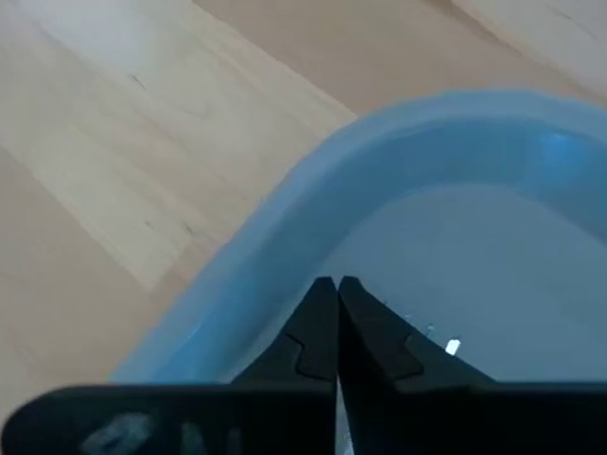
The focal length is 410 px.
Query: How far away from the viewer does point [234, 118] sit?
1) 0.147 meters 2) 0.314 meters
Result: 1
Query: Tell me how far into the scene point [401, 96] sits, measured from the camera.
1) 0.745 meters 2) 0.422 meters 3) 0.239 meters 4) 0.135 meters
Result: 4
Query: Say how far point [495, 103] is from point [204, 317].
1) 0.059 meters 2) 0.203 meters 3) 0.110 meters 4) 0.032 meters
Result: 3
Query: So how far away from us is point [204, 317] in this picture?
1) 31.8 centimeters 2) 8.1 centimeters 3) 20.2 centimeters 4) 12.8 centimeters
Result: 4
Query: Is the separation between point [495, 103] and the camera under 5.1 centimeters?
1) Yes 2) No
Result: 2
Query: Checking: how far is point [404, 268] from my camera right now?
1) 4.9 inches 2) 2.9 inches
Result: 1
